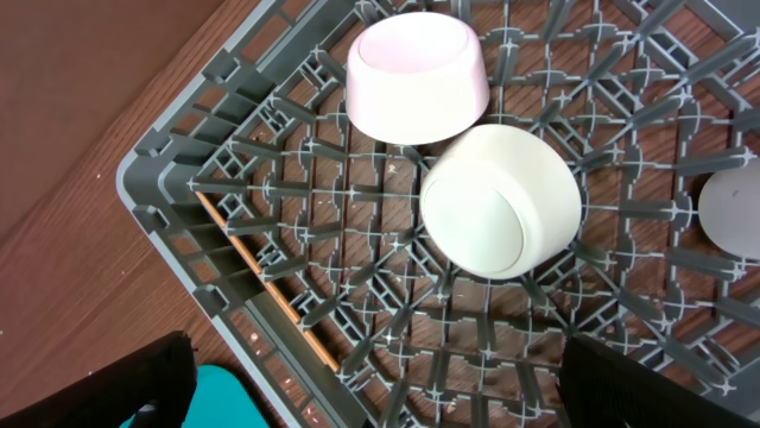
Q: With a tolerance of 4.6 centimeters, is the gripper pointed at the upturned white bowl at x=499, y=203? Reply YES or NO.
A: NO
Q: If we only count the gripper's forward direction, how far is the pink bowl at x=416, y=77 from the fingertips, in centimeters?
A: 20.5 centimeters
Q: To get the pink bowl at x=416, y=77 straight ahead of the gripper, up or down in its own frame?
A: up
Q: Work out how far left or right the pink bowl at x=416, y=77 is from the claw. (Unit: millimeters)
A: 26 millimeters to the right
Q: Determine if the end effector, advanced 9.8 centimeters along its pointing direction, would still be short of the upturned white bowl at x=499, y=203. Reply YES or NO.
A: YES
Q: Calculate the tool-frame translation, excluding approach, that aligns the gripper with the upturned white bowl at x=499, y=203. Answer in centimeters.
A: 7.9 centimeters to the right, 2.8 centimeters down
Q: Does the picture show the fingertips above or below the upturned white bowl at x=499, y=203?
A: below
